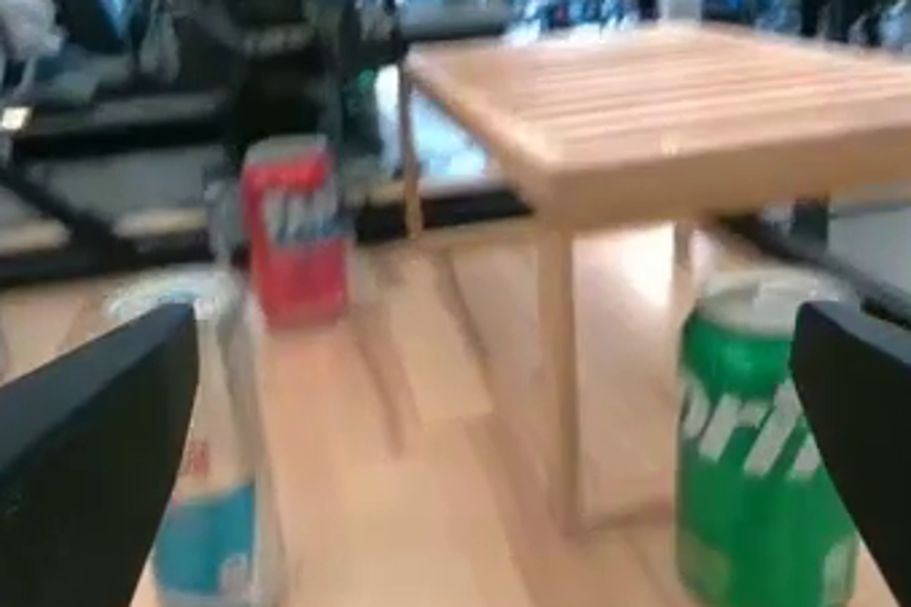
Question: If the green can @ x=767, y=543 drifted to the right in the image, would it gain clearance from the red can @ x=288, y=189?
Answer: yes

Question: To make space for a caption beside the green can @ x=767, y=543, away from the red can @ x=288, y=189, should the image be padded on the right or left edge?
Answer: right

